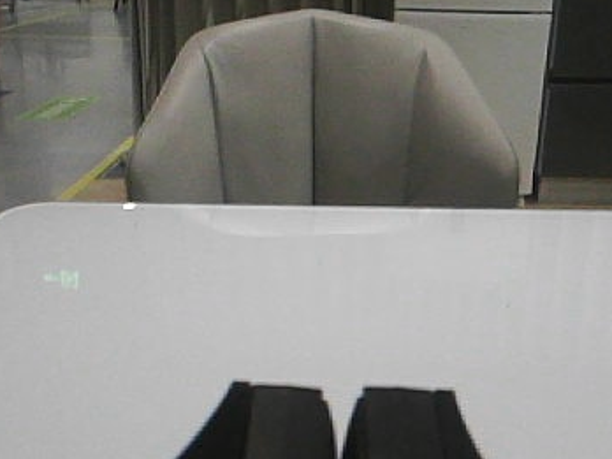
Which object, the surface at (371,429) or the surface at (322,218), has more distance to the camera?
The surface at (322,218).

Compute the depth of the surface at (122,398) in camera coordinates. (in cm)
Approx. 52.8 cm.

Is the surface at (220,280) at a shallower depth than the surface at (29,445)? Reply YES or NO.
NO.

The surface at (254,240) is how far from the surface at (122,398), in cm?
Approx. 29.8 cm.

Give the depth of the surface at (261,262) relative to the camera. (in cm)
Approx. 74.5 cm.

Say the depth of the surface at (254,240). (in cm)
Approx. 80.5 cm.

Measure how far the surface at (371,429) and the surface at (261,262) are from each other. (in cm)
Approx. 64.7 cm.

